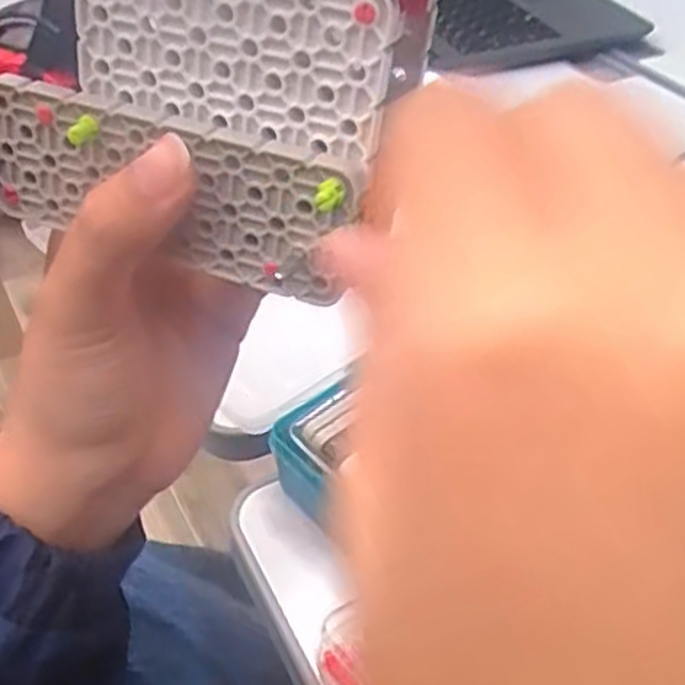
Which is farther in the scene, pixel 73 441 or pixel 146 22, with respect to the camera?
pixel 73 441

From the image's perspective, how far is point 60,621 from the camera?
25.2 centimetres

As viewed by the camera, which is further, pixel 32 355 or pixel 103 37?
pixel 32 355

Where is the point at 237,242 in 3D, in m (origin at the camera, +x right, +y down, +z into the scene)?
(-0.026, -0.025, 0.205)

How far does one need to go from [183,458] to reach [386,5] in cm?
15.4

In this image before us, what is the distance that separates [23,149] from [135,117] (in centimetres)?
3.5

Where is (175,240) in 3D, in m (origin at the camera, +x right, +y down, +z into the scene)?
(-0.041, -0.025, 0.204)

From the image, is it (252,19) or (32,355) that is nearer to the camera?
(252,19)

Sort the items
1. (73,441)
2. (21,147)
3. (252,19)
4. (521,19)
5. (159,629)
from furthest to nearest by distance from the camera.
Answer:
1. (521,19)
2. (159,629)
3. (73,441)
4. (21,147)
5. (252,19)

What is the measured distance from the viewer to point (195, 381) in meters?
0.255

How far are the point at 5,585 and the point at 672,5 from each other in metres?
1.316

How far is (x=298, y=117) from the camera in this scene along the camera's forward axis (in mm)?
188

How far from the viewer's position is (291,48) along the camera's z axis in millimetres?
181

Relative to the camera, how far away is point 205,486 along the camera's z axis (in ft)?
3.710

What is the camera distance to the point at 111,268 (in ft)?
0.646

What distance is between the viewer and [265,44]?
18.1 cm

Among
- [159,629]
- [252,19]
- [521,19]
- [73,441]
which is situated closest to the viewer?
[252,19]

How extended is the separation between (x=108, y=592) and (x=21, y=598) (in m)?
0.028

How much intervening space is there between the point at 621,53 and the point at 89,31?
0.689m

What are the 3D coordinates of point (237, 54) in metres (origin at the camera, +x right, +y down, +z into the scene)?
(-0.023, -0.064, 0.184)

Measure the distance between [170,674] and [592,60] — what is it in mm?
620

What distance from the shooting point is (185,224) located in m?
0.200

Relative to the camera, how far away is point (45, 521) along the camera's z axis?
0.830 feet
